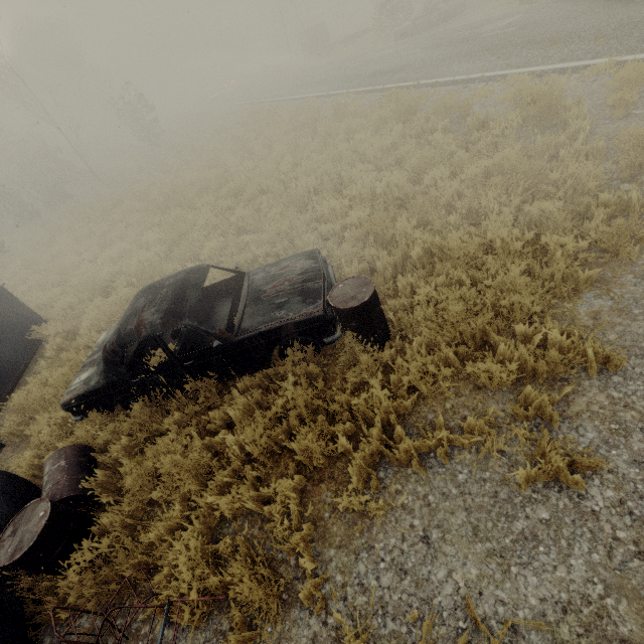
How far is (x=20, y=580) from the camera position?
3197mm

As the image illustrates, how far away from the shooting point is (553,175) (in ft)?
15.0

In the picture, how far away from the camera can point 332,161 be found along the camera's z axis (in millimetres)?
8977

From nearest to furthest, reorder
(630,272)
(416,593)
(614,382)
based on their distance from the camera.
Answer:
(416,593) < (614,382) < (630,272)

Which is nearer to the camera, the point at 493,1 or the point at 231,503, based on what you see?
the point at 231,503

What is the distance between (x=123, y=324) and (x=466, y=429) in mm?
4337

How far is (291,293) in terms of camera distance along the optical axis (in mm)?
4223

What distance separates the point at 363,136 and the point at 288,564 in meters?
9.38

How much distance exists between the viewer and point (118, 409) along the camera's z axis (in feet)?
16.1

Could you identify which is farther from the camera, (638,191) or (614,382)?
(638,191)

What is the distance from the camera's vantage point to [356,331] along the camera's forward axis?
13.0 feet

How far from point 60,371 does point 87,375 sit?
143 cm

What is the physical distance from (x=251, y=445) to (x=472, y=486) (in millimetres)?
2223

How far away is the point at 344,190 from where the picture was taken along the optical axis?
745 cm

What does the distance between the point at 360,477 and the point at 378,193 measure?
5.18m

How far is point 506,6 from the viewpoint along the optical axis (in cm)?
1619

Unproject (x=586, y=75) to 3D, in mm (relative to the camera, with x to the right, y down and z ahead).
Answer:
(5771, -5375, 7035)

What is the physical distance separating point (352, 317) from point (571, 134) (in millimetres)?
5222

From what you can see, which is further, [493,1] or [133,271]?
[493,1]

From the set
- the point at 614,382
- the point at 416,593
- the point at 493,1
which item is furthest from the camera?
the point at 493,1

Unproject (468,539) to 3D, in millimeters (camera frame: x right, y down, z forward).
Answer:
(1170, 1742, 2574)
